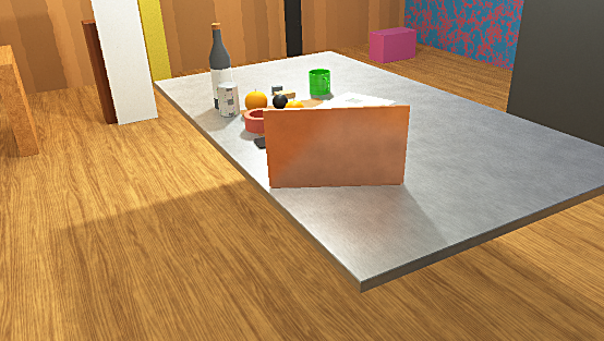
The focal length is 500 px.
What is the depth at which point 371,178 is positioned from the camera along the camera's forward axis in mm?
1250

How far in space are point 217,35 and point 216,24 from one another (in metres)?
0.036

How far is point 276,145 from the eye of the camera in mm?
1203

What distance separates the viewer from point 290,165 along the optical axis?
1232 millimetres

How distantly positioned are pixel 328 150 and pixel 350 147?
0.053 meters

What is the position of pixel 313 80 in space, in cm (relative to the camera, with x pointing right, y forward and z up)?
(4.2, 192.2, 35.0)

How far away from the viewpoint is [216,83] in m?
1.790

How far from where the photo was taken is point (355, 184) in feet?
4.138

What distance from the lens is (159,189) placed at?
2603 millimetres

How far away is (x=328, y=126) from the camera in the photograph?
1.176 m

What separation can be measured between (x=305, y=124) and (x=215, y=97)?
2.444 ft

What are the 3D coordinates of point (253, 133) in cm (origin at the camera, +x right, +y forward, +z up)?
(-16.0, 161.2, 12.1)

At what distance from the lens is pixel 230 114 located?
1750 millimetres

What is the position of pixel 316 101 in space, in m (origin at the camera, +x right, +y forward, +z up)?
(0.053, 1.869, 0.259)

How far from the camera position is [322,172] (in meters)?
1.243
